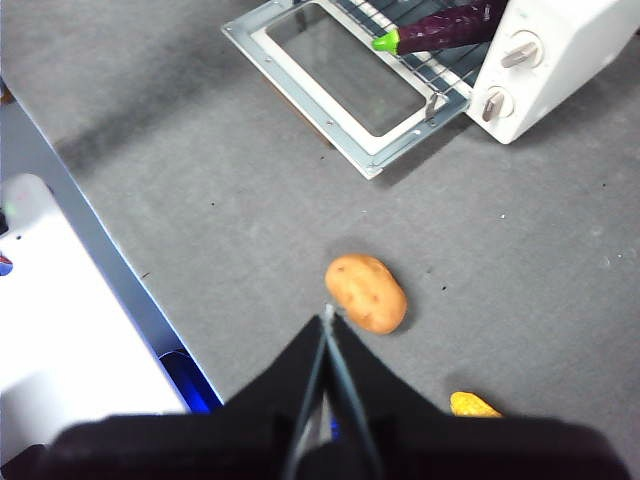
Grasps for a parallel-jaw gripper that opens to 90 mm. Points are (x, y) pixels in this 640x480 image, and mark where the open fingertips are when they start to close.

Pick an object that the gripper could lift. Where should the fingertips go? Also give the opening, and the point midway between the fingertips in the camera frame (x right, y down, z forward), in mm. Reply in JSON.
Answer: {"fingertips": [[466, 382], [468, 423]], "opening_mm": 37, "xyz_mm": [135, 160, 440]}

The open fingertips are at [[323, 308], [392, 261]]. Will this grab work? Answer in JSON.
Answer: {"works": true}

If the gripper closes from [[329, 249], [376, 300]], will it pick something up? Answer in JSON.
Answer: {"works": false, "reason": "finger_hits_object"}

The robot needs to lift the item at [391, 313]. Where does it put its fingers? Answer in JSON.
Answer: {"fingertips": [[335, 316], [395, 270]]}

